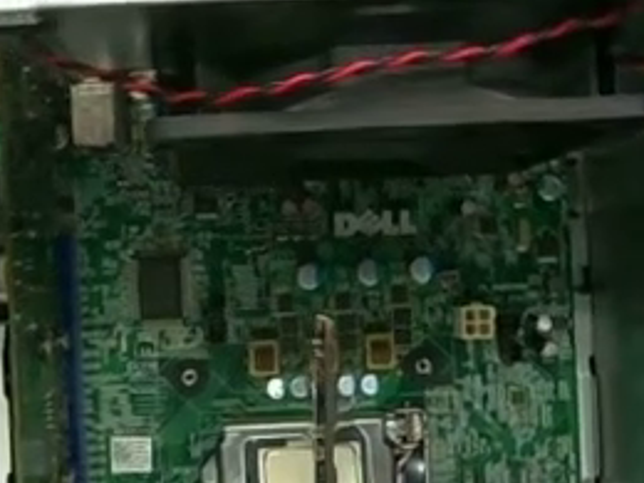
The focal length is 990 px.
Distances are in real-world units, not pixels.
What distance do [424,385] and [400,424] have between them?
0.59 inches

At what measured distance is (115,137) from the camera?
0.291 meters

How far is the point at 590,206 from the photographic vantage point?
328mm

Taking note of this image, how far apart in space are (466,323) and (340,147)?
0.125 m

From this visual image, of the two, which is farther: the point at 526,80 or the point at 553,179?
the point at 553,179

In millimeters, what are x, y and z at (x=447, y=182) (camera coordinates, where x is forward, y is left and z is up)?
(320, -40, 19)

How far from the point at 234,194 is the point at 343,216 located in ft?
0.117

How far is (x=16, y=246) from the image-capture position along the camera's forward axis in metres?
0.240

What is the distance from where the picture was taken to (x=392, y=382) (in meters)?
0.315

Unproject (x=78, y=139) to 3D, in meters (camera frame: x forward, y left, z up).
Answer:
(0.289, 0.072, 0.030)

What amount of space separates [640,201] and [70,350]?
0.174 metres

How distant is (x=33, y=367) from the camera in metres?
0.253

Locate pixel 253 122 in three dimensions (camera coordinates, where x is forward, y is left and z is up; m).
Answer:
(0.172, 0.012, 0.021)

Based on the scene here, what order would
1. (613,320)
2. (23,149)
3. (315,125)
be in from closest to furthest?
(315,125), (23,149), (613,320)

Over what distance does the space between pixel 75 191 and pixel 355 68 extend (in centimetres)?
16.6

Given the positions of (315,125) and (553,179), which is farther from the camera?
(553,179)

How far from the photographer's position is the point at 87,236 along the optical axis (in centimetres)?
31.0

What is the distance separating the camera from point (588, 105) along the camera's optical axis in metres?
0.176

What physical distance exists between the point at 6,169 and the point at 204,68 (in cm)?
8.5

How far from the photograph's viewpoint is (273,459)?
30.6 cm

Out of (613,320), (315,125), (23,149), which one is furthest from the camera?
(613,320)

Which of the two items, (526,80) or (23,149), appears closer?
(526,80)

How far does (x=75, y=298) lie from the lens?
0.996 ft
